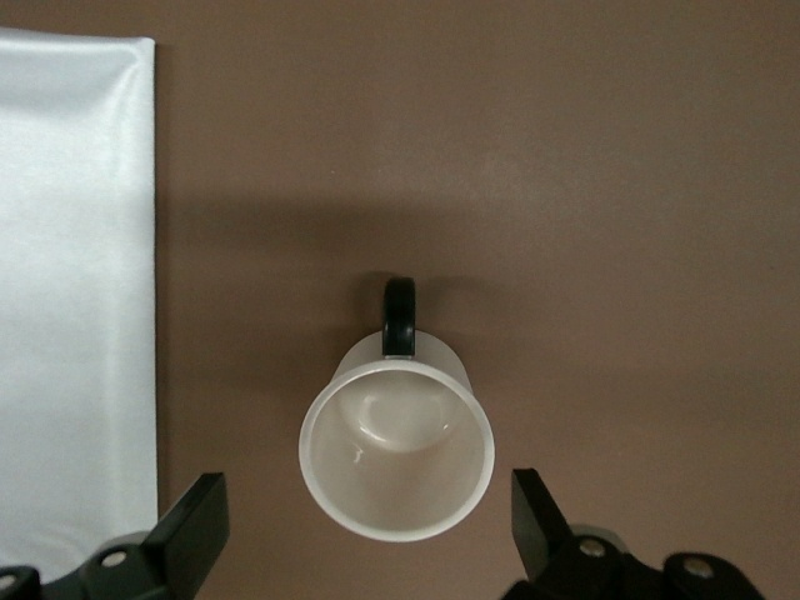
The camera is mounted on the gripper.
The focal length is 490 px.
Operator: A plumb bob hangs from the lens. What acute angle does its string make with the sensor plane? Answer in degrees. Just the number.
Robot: 79
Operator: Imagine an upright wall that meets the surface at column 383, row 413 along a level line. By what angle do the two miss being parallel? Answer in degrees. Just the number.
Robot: 86
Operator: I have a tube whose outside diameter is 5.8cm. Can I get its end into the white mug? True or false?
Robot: true
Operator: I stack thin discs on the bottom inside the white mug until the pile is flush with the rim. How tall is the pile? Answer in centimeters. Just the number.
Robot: 8.1
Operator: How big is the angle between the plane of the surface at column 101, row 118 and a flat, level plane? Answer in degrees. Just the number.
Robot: 0
